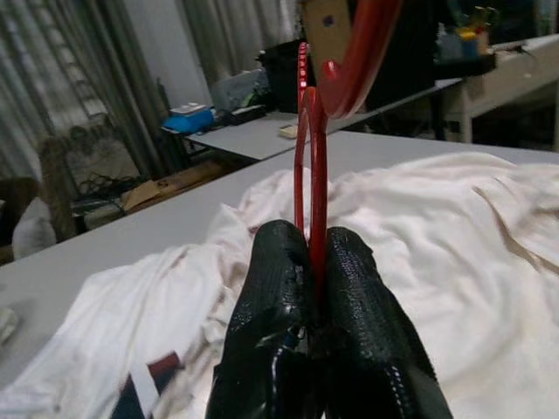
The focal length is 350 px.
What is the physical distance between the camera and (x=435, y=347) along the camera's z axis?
9.31 inches

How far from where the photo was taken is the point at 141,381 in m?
0.25

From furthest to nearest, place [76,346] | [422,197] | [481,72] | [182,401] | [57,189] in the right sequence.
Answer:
[57,189] → [481,72] → [422,197] → [76,346] → [182,401]

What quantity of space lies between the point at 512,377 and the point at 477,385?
0.02m

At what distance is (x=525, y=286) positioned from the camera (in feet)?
0.85

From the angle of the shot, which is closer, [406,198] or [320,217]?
[320,217]

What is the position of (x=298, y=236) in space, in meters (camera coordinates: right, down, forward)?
(0.005, 0.007, 0.083)

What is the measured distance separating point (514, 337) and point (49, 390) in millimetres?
320

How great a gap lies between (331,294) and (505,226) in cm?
29.3

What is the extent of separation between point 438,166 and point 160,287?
1.060 ft

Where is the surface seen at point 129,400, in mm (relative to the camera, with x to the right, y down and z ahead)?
(-101, 130, 241)

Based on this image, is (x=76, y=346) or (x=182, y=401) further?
(x=76, y=346)

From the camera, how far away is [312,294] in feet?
0.22

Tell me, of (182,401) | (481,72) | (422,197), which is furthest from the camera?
(481,72)

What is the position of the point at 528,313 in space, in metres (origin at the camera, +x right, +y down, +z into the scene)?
(0.171, 0.071, 0.241)

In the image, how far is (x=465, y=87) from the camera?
1.00 m

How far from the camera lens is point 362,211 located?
15.70 inches

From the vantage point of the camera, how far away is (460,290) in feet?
0.90

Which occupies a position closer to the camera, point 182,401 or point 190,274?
point 182,401

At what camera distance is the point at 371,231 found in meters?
0.37

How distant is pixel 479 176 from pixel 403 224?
98mm

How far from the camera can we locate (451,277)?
0.933 ft

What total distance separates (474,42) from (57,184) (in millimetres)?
1411
